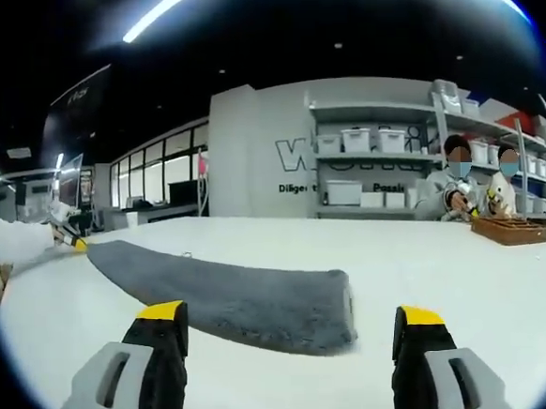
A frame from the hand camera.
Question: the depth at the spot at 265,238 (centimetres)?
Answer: Approximately 62.7 centimetres.

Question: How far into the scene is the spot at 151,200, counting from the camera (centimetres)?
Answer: Approximately 462.3 centimetres.

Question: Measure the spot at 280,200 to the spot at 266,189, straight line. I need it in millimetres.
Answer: Approximately 264 millimetres.

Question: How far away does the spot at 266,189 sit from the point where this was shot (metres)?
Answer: Approximately 2.857 metres.

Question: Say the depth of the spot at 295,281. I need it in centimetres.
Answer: Approximately 26.4 centimetres.

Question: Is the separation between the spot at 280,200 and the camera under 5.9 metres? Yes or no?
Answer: Yes.

